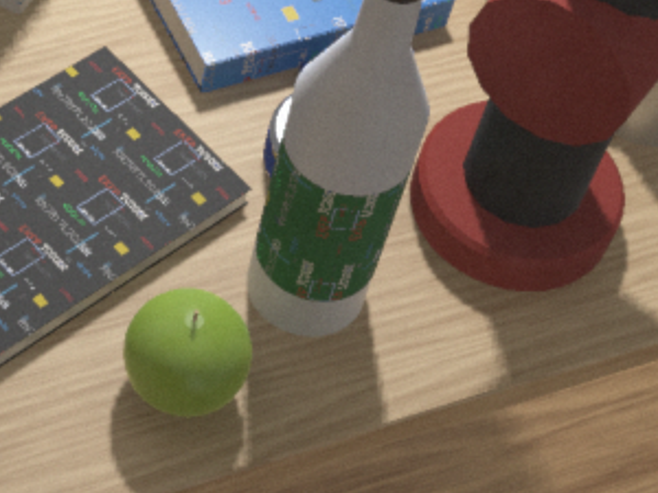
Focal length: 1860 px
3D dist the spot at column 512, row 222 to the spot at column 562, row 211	32 millimeters
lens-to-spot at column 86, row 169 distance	1180 millimeters
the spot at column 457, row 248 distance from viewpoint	1189 millimeters
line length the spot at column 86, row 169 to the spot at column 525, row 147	276 millimeters
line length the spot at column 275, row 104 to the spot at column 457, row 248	168 millimeters
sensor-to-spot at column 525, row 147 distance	1135 millimeters
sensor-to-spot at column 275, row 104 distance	1259 millimeters
